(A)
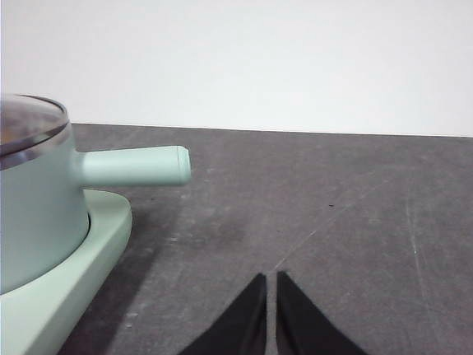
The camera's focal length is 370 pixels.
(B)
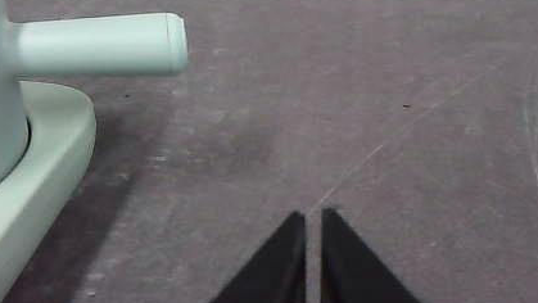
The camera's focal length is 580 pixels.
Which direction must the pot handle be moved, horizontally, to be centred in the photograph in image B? right
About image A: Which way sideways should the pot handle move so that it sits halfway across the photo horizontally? right
